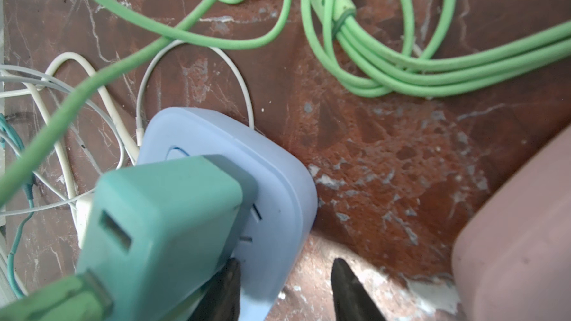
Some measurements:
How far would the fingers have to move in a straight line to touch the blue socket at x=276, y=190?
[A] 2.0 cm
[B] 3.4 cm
[B]
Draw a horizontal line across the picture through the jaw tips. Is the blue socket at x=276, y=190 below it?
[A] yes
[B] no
[B]
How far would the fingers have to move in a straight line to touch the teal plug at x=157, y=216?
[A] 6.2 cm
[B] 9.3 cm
[A]
